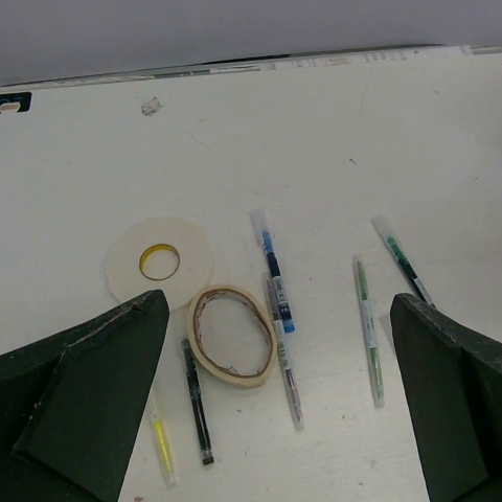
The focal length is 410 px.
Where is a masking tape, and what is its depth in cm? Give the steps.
Position in the image: (214, 292)
Opposite edges: (195, 297), (269, 372)
Apparent size = sqrt((269 - 195)^2 + (372 - 297)^2) = 105 px
True size ≈ 10.1 cm
Depth = focal length * true size / apparent size = 410 * 10.1 / 105 = 39.4 cm
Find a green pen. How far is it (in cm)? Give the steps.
Position in the image: (361, 282)
Opposite edges: (357, 254), (380, 406)
Apparent size = sqrt((380 - 357)^2 + (406 - 254)^2) = 154 px
True size ≈ 15.4 cm
Depth = focal length * true size / apparent size = 410 * 15.4 / 154 = 41.0 cm
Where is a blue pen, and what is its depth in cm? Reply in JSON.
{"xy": [264, 234], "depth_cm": 44.3}
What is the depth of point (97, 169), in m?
0.479
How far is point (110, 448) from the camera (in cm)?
10.6
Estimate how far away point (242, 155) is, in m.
0.496
